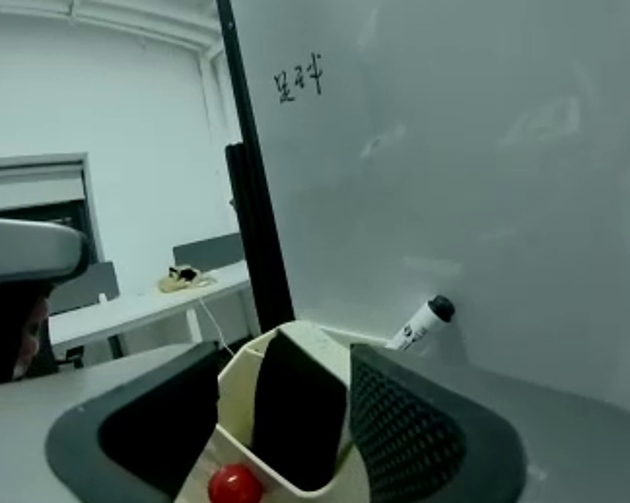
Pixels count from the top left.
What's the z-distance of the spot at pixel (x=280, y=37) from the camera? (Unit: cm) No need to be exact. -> 19 centimeters.
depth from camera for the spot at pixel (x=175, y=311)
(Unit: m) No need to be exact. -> 1.42 meters.
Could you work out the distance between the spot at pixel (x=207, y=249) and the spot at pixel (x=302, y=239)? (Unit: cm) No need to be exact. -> 205 centimeters.
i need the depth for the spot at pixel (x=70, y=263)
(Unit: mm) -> 113 millimeters.
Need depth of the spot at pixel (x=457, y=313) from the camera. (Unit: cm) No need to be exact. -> 16 centimeters.
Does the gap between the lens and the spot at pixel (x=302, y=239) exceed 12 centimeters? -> Yes.
